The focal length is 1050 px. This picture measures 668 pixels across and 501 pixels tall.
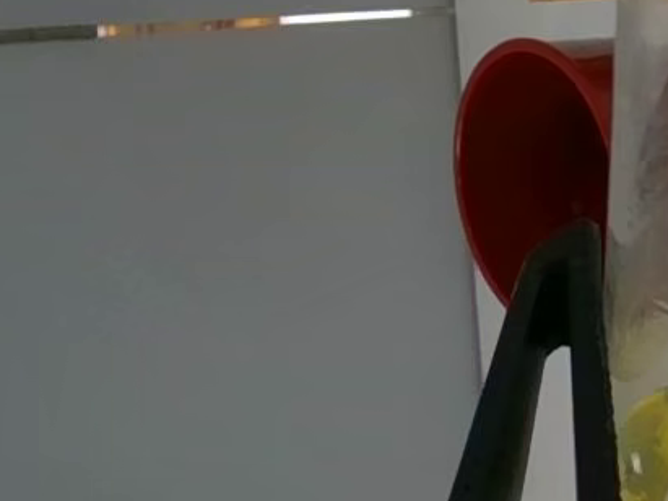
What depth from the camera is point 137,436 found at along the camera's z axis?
1.535 ft

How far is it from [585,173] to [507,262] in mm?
44

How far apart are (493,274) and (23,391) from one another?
21.8 cm

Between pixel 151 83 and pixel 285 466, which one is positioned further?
pixel 285 466

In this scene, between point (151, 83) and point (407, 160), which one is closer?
point (151, 83)

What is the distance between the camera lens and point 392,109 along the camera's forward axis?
0.484 meters

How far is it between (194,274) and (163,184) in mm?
39

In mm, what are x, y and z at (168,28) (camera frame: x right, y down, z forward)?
(-61, -87, 444)

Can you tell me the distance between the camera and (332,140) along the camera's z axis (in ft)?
1.563

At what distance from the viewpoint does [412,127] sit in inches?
19.25

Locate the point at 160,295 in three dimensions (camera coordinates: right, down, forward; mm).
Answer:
(-68, 19, 461)

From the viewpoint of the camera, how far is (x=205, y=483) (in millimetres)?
482

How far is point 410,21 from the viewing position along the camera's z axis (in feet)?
1.576

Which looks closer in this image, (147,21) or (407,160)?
(147,21)

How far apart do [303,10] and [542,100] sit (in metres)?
0.171

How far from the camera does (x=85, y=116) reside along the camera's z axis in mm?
439

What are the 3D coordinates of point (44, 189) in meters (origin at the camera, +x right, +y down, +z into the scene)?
(-0.105, -0.023, 0.438)

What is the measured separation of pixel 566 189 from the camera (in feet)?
1.092

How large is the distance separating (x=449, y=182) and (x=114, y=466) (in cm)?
19.1

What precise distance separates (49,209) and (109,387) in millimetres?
77

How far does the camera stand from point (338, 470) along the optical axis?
0.508 m
